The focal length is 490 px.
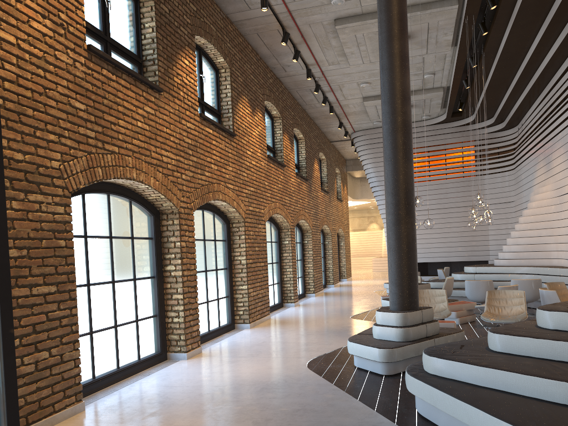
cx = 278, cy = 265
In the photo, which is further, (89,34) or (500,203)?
(500,203)

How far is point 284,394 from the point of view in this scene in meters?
5.25

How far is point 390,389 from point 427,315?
147 cm

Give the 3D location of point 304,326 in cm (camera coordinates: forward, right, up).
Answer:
(991, 53, -124)

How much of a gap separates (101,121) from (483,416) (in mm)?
4818

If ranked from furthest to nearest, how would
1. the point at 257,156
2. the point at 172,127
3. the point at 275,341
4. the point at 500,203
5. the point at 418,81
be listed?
the point at 500,203 > the point at 418,81 > the point at 257,156 > the point at 275,341 > the point at 172,127

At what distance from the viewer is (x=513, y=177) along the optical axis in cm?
1630

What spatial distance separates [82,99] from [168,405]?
11.0ft

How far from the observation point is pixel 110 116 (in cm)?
567

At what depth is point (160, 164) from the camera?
6729mm

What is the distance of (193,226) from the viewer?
7704 mm

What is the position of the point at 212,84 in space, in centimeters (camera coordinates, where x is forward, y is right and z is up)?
(938, -126, 348)

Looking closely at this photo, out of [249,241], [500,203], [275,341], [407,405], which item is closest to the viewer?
[407,405]

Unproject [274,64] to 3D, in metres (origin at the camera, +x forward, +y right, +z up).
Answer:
(11.96, -0.10, 4.94)

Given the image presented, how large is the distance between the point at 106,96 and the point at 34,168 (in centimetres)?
156

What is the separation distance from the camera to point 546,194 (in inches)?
472

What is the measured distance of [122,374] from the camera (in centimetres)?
624

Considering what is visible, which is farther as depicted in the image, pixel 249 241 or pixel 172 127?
pixel 249 241

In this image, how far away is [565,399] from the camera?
3371 millimetres

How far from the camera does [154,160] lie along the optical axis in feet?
21.6

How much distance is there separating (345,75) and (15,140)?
407 inches

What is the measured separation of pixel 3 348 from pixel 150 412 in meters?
2.36

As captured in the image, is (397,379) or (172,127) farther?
(172,127)
